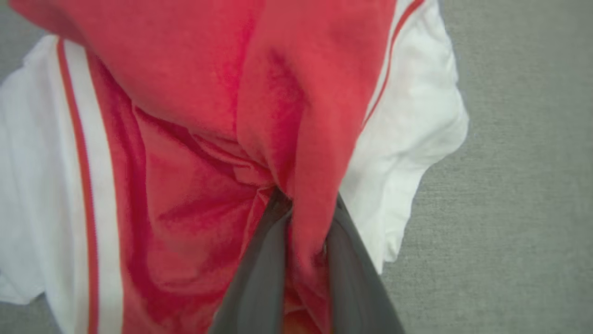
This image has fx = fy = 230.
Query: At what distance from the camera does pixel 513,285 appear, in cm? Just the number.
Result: 11.5
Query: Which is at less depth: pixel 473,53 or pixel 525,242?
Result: pixel 525,242
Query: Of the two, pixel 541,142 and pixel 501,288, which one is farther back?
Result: pixel 541,142
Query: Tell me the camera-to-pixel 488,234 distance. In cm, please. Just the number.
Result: 12.0
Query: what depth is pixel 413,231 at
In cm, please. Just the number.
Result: 11.6
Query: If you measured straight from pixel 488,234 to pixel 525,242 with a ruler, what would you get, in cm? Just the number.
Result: 2.5
